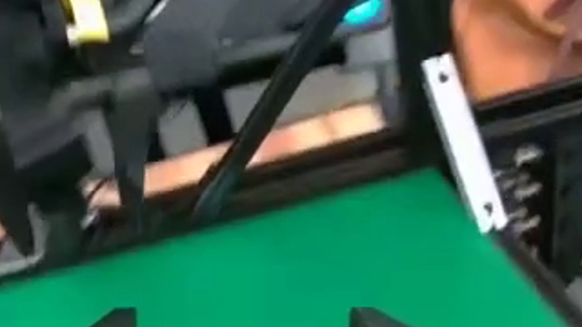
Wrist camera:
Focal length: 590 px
Checking: how far is pixel 233,193 from my camera right now?
Answer: Approximately 59.0 cm.
In this picture, how far from the camera is pixel 504,117?
Answer: The camera is 60.7 cm from pixel 504,117.
Of the two, pixel 571,33 and pixel 451,9, which one is farther back?
Answer: The more distant is pixel 571,33.
Figure out whether pixel 48,4 or pixel 51,295 is nearer the camera.
Answer: Going with pixel 48,4.
What is the Euclidean distance between pixel 504,117 and pixel 233,193?
Answer: The distance is about 26.7 cm.
Could you tell me how far apart pixel 451,9 and pixel 48,4 really are?
Answer: They're about 38.6 cm apart.
From the viewpoint of this shot, is pixel 140,197 under 52 cm away? (Y/N)
Answer: Y
